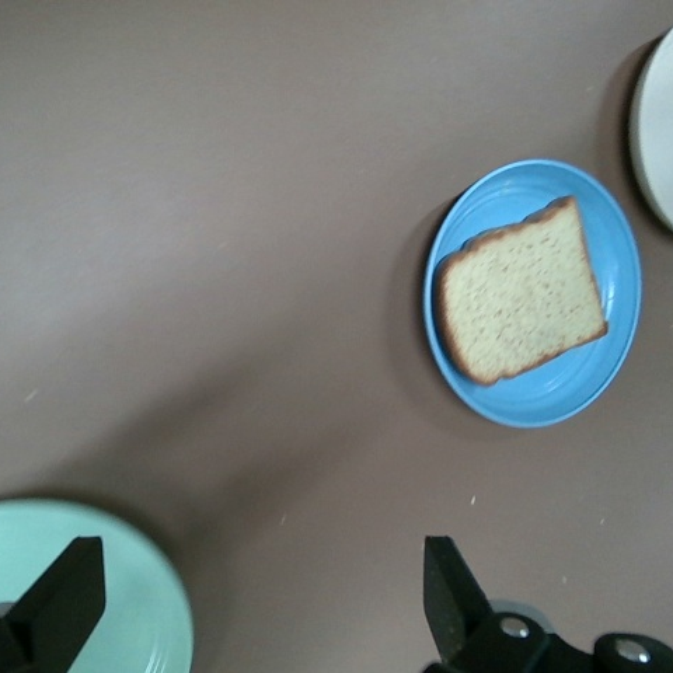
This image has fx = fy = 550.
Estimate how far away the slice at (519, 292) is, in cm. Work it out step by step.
Real size ≈ 11.1 cm
Edges: (491, 230), (550, 360)
Size in pixels = √((550 − 491)² + (360 − 230)²) = 143 px
Distance = focal length × real size / size in pixels = 550 × 11.1 / 143 = 42.7 cm
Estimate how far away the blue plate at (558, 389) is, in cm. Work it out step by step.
Real size ≈ 20.1 cm
Edges: (532, 160), (532, 426)
Size in pixels = 426 − 160 = 266 px
Distance = focal length × real size / size in pixels = 550 × 20.1 / 266 = 41.6 cm
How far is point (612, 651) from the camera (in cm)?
9.5
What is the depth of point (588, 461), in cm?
46.6
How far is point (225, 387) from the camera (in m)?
0.36
